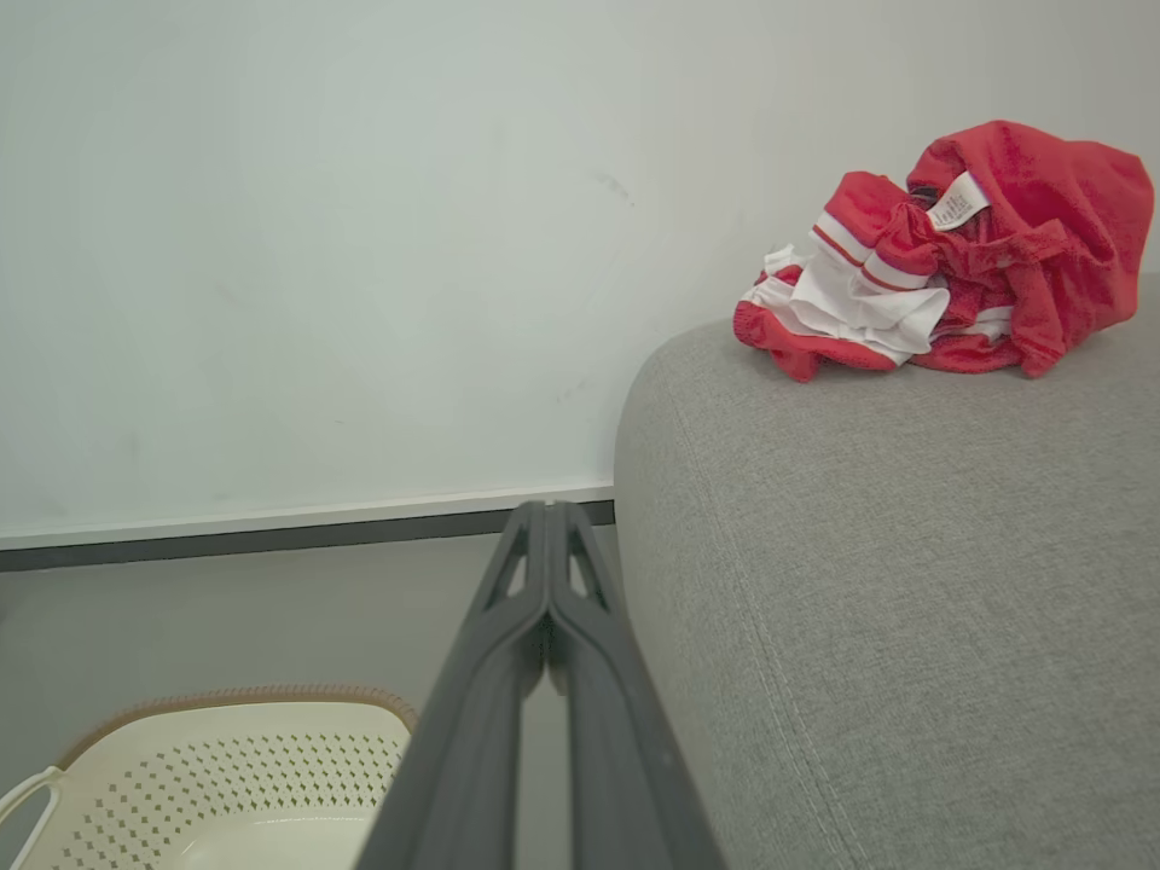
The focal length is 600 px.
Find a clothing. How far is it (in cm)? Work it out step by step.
Location: (943, 260)
Edge pixels: (941, 137), (945, 369)
Apparent size = √((945 - 941)² + (369 - 137)²) = 232 px
Physical size ≈ 13.4 cm
Distance = focal length · physical size / apparent size = 600 · 13.4 / 232 = 34.7 cm
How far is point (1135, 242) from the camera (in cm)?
31.2
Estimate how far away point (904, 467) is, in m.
0.297
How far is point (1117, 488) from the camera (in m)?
0.252
